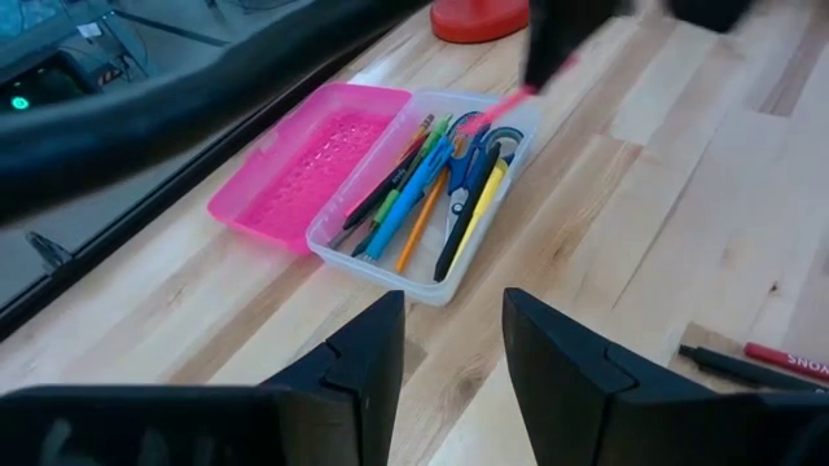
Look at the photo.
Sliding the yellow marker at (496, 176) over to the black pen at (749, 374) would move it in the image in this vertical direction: down.
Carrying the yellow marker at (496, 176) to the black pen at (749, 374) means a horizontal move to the right in the frame.
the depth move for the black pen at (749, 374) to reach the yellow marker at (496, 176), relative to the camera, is farther
